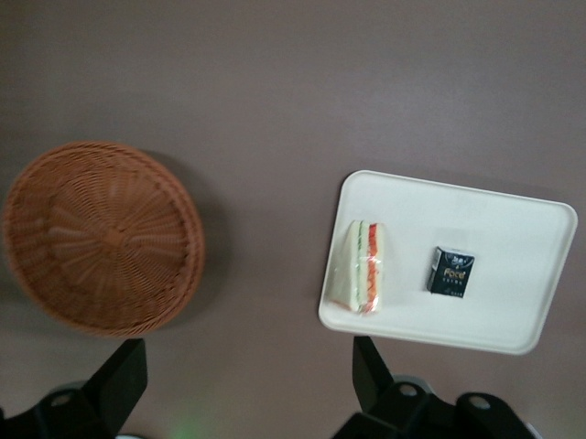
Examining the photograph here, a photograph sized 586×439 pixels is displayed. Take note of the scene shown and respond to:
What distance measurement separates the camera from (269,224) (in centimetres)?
56.3

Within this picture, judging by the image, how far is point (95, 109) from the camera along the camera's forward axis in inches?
20.51

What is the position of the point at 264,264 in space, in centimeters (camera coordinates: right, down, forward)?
(-5.1, 6.6, 57.7)

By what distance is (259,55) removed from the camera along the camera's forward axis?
509 millimetres

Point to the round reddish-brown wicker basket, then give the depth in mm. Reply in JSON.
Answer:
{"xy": [101, 238], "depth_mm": 551}

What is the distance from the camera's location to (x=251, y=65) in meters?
0.512

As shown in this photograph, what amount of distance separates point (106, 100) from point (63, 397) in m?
0.521

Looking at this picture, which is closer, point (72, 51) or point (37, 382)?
point (72, 51)

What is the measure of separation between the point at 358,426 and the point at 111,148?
498mm

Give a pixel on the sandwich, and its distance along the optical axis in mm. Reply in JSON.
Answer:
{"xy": [365, 268], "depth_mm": 553}

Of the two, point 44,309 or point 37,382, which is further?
point 37,382

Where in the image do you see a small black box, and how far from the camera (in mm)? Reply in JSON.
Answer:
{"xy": [450, 272], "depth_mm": 555}

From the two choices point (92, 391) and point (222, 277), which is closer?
point (92, 391)

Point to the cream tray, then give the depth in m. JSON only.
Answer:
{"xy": [513, 315], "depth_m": 0.601}

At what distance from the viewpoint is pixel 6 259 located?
0.512 metres

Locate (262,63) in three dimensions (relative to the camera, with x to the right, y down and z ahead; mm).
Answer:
(-48, -232, 511)

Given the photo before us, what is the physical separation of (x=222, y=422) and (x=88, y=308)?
31.1cm

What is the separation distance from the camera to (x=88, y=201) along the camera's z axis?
53.6cm

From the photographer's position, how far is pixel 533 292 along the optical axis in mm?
591

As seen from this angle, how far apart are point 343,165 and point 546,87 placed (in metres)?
0.318

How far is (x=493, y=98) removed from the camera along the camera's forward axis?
0.525m
